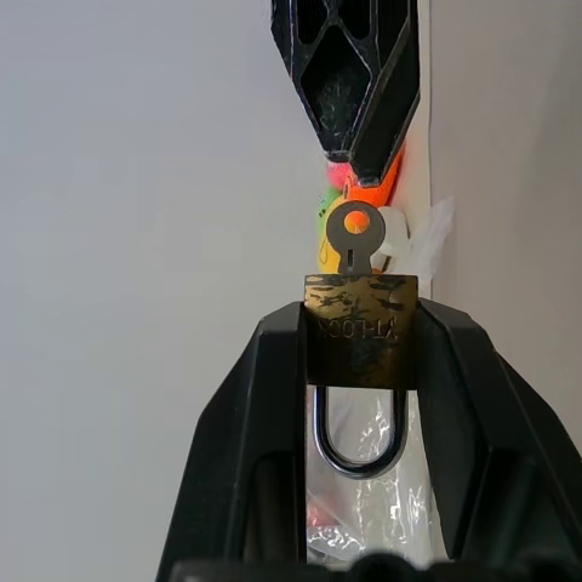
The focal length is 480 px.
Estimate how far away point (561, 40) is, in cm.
23.4
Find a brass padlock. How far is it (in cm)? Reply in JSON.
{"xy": [360, 309], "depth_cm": 9.4}
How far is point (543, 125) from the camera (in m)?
0.235
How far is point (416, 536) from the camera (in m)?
0.261
